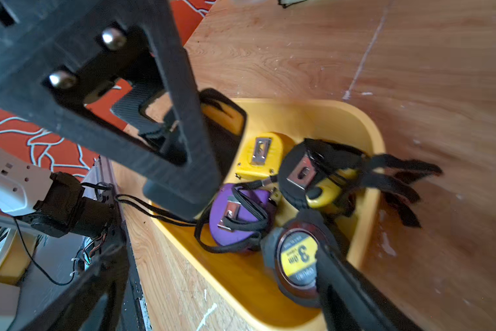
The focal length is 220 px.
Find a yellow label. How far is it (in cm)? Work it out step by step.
Location: (297, 257)
Edges: (282, 267), (317, 245)
Span in pixels = sqrt((317 - 282)^2 + (267 - 245)^2) = 41 px
Actual span: about 3.1 cm
Depth = focal length * actual span / span in pixels = 220 * 3.1 / 41 = 16.6 cm
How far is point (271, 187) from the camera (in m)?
0.233
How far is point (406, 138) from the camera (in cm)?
19.4
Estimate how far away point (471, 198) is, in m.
0.152
